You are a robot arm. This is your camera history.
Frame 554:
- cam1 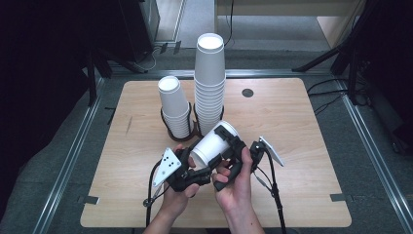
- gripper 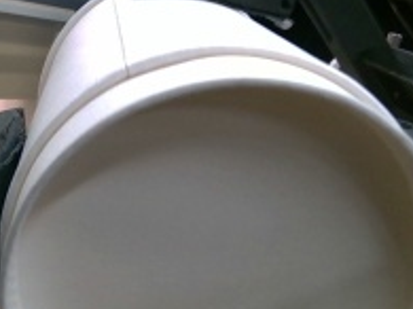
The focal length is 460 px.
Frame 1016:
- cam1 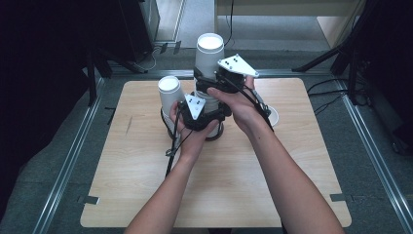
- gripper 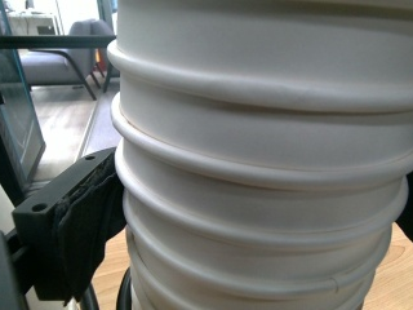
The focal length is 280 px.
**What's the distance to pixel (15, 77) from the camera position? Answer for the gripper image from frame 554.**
181.7 cm.

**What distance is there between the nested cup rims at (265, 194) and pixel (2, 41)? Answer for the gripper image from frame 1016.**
110.1 cm.

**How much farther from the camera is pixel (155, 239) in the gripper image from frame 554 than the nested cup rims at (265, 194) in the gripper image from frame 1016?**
2.7 cm.

